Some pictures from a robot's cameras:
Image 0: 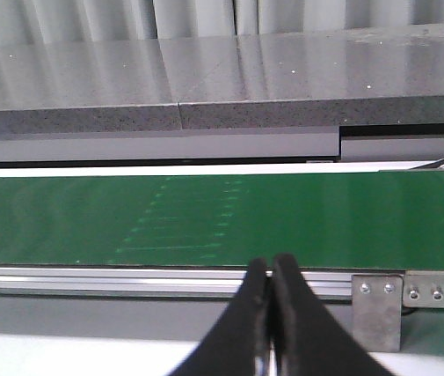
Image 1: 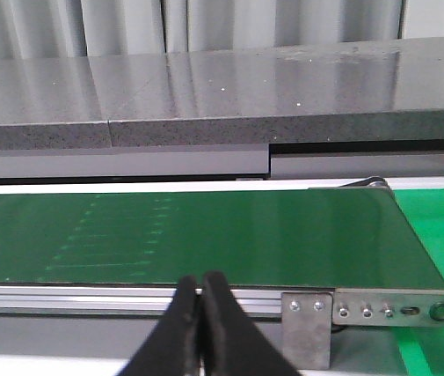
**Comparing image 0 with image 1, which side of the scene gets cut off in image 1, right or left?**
left

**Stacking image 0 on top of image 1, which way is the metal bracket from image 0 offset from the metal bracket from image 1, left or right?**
right

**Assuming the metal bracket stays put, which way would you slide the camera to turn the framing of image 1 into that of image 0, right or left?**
left

